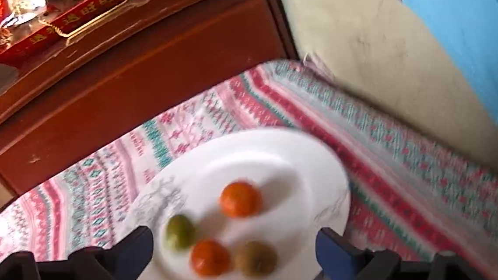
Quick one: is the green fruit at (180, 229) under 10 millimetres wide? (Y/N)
N
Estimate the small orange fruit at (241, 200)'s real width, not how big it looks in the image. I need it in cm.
3 centimetres
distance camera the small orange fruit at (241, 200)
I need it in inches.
10 inches
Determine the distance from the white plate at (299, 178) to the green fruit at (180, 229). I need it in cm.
11 centimetres
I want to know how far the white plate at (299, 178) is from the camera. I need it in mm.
273 millimetres
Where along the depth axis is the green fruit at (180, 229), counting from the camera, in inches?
10 inches
